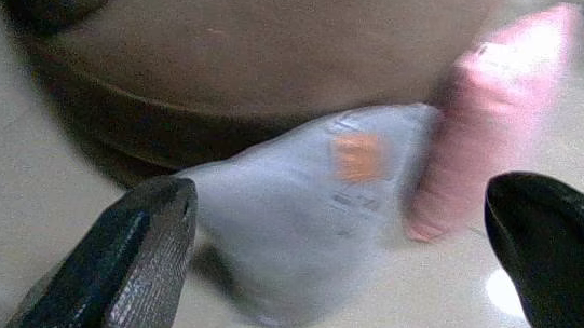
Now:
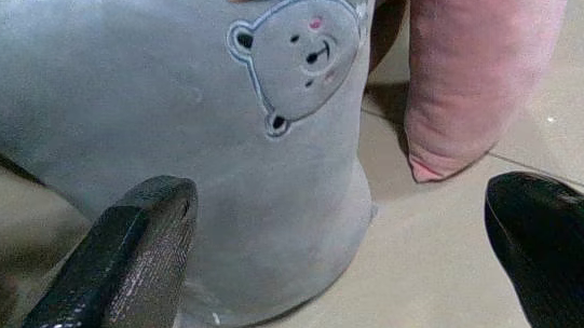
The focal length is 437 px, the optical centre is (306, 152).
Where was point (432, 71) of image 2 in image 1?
[433, 174]
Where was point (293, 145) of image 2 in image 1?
[345, 240]
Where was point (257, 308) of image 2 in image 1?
[294, 315]
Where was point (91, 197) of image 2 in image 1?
[239, 258]
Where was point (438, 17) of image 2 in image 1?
[442, 146]
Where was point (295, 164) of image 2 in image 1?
[344, 249]
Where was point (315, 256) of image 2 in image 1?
[338, 290]
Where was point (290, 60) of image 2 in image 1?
[355, 206]
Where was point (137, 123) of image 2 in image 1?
[275, 230]
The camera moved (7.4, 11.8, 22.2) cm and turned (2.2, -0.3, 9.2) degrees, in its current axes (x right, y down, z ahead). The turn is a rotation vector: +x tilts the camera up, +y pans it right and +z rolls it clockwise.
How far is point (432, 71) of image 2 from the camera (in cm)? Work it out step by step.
Match in image 1: (433, 174)
Lens distortion: small
Corrected for the turn = (433, 174) rotated by (-2.2, 0.3, -9.2) degrees = (439, 170)
Disparity in y = 170 - 71 = 99 px
Pixels from centre = 170 - 152 = 18 px
Depth = (focal length * move down - pixels from centre * move ahead) / disparity = (437 * 11.8 - 18 * 22.2) / 99 = (5156.6 - 399.6) / 99 = 4757 / 99 = 48.1 cm
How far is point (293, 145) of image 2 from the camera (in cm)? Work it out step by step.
Match in image 1: (345, 240)
Lens distortion: small
Corrected for the turn = (345, 240) rotated by (-2.2, 0.3, -9.2) degrees = (363, 250)
Disparity in y = 250 - 145 = 105 px
Pixels from centre = 250 - 152 = 98 px
Depth = (focal length * move down - pixels from centre * move ahead) / disparity = (437 * 11.8 - 98 * 22.2) / 105 = (5156.6 - 2175.6) / 105 = 2981 / 105 = 28.4 cm
